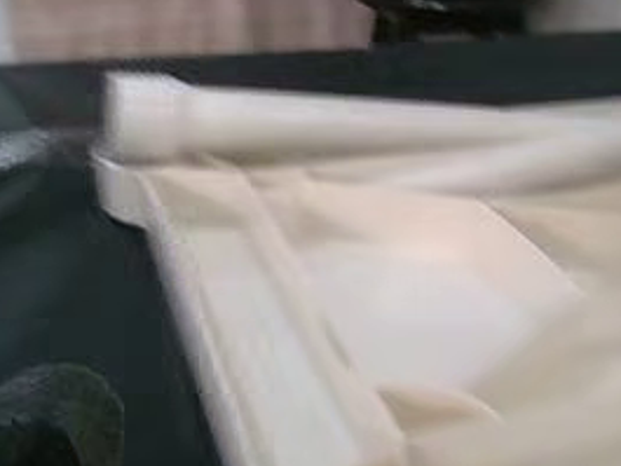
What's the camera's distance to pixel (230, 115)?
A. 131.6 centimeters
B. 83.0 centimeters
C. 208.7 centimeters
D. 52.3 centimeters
D
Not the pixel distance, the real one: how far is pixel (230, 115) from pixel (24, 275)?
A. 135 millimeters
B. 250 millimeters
A
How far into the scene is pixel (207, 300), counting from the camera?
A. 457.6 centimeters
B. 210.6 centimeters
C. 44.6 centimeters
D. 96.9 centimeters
C
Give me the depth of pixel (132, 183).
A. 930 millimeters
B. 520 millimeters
B
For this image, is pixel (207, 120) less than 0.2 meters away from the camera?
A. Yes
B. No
B
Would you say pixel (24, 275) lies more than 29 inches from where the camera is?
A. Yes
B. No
B
